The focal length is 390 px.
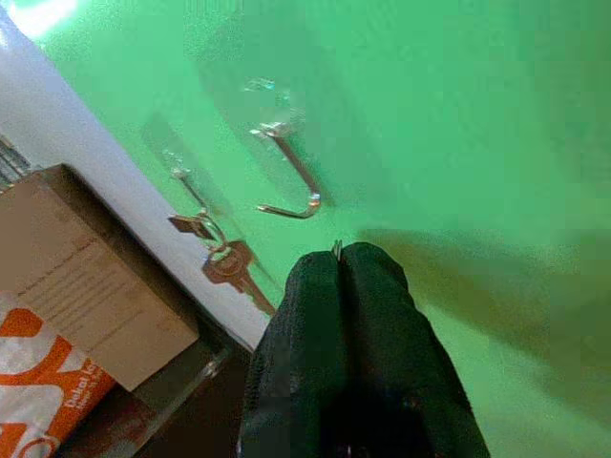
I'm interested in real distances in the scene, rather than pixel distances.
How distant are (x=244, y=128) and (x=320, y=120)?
33 millimetres

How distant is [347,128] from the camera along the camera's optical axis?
8.3 cm

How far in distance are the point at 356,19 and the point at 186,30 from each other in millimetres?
54

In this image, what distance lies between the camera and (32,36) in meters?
0.22

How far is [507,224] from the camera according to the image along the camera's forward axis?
7.1cm

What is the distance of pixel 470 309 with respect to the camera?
97mm

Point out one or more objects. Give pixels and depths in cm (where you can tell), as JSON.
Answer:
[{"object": "bare hook", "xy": [314, 200], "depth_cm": 10.9}, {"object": "key ring", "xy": [337, 249]}]

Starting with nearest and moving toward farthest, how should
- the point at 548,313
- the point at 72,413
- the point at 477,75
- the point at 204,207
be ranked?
the point at 477,75
the point at 548,313
the point at 204,207
the point at 72,413

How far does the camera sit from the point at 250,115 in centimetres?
10.6

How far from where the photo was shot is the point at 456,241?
0.274ft

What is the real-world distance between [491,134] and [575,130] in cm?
1.1

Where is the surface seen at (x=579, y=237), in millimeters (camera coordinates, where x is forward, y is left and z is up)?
(63, -45, -2)

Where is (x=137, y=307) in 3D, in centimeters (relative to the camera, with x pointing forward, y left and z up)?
(67.5, 28.8, -14.3)

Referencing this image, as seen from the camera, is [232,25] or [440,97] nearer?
[440,97]

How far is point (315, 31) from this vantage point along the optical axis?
72mm

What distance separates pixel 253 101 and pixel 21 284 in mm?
701

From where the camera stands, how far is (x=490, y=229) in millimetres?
75
